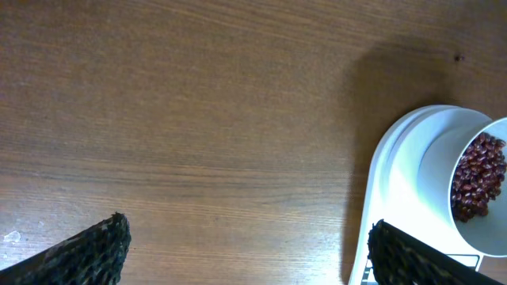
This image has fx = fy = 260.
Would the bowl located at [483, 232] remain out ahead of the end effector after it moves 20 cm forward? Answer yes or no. no
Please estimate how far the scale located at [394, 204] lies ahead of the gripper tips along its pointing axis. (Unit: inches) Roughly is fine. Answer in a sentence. To be level with the scale located at [394, 204], the gripper must still advance 5 in.
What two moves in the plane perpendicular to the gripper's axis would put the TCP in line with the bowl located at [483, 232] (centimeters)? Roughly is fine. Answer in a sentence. The sideways and vertical offset from the gripper's axis to the bowl located at [483, 232] is 22 cm right and 11 cm down.
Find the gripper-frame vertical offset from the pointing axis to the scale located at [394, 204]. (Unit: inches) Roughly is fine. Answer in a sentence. The up/down offset of the scale located at [394, 204] from the tool axis, in the end effector's frame, is 4 in down.
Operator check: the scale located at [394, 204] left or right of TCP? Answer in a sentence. To bring the tool in line with the scale located at [394, 204], nudge it right.
